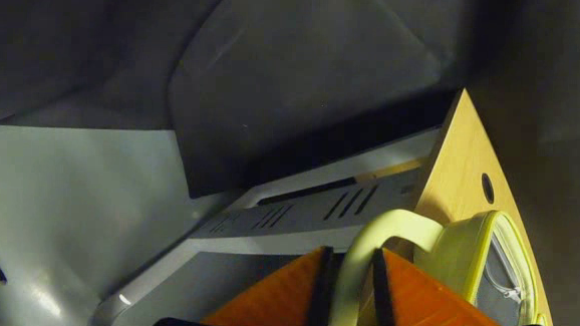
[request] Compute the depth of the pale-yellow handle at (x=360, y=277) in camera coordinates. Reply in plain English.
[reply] The z-distance from the camera to the pale-yellow handle at (x=360, y=277) is 14.2 cm.
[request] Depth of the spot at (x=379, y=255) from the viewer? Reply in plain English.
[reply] From where the picture was taken, the spot at (x=379, y=255) is about 14.3 cm away.
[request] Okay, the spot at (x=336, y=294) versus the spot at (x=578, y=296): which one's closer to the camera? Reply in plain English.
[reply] Of the two, the spot at (x=336, y=294) and the spot at (x=578, y=296), the one nearest the camera is the spot at (x=336, y=294).
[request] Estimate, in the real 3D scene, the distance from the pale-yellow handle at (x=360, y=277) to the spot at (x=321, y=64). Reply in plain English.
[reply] The Euclidean distance from the pale-yellow handle at (x=360, y=277) to the spot at (x=321, y=64) measures 49.5 cm.
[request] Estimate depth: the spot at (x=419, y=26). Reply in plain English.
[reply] Along the camera's viewing axis, the spot at (x=419, y=26) is 47.5 cm out.
